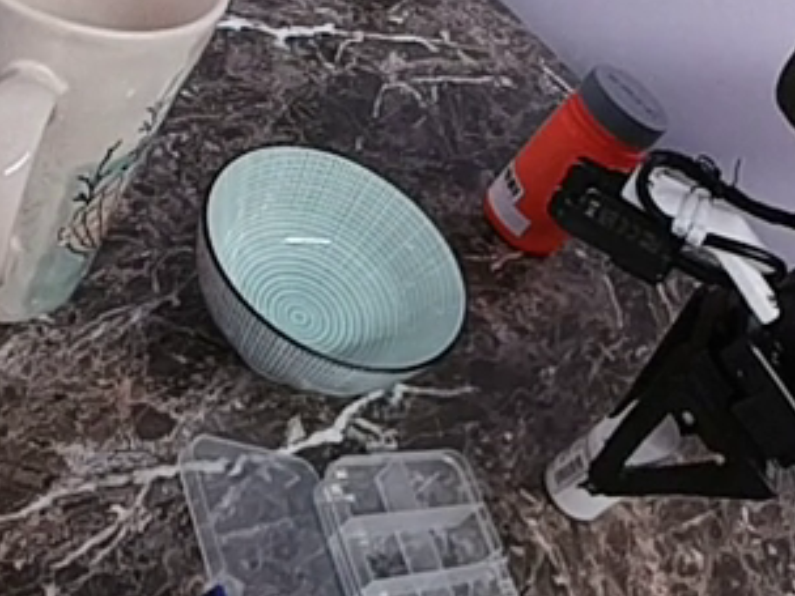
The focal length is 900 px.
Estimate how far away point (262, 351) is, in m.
0.30
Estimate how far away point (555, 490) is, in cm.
40.9
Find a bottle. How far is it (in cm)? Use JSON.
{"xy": [610, 121], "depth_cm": 44.1}
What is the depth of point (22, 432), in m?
0.28
